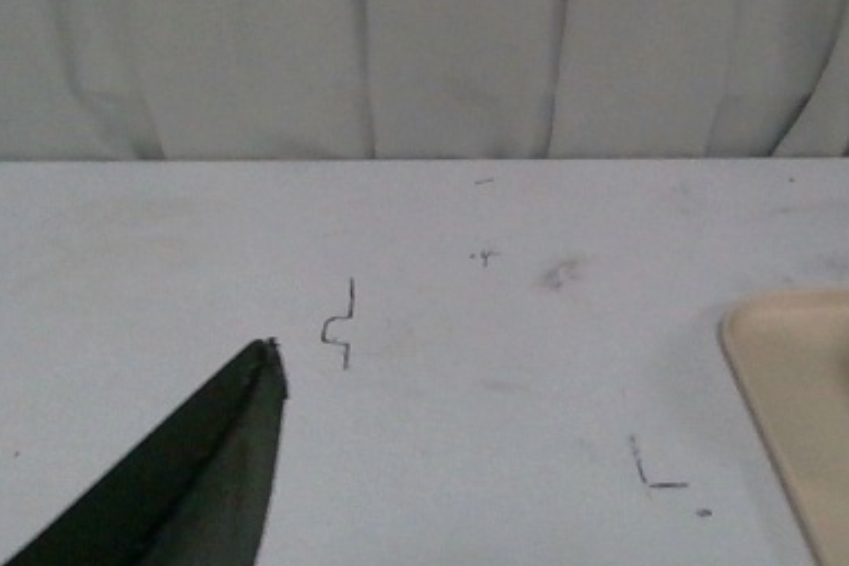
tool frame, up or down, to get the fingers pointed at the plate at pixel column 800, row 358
down
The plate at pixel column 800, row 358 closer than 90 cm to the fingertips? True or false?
true
